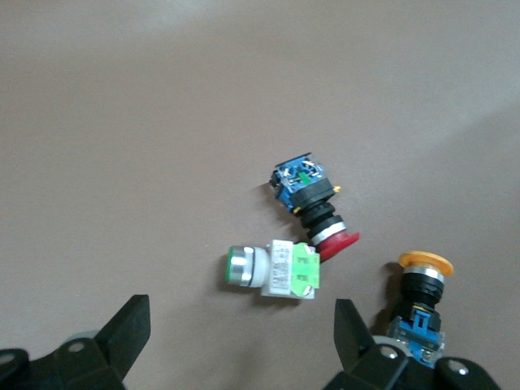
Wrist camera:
After a 180-degree roll of the camera about its lens axis, is the yellow-capped button at <421, 296> pictured to the right or left of the green button at <272, 270>?
=> left
If you stood opposite the camera facing the lens, which side is the yellow-capped button at <421, 296> on, right or left?
=> left
